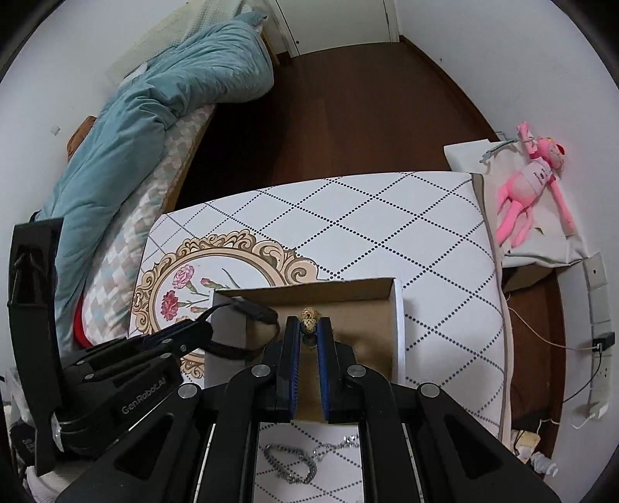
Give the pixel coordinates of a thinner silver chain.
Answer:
(341, 445)

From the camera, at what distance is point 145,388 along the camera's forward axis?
0.280ft

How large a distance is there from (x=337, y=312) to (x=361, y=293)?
40mm

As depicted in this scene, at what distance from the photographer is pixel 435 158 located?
2.526 ft

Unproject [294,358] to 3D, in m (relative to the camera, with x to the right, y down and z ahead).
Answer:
(-0.005, 0.038, 0.091)

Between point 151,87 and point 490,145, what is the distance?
3.082ft

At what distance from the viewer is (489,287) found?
0.688 ft

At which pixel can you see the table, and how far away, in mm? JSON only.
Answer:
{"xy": [387, 216], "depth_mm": 276}

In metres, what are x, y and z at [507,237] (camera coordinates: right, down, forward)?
(0.470, -0.060, 0.415)

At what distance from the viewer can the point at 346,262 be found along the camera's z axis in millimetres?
271

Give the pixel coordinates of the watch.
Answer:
(248, 310)

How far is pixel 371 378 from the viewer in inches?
2.84

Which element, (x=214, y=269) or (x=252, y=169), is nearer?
(x=214, y=269)

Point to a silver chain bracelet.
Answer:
[290, 464]

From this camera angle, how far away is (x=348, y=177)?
1.020 feet

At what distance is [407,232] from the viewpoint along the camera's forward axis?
262 mm

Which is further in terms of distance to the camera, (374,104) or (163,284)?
(374,104)

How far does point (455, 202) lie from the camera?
0.832 feet

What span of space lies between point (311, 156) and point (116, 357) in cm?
96.6

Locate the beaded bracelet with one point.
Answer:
(310, 315)

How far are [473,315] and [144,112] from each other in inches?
28.56

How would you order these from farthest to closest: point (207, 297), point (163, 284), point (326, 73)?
point (326, 73) > point (163, 284) > point (207, 297)

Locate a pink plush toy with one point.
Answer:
(530, 189)
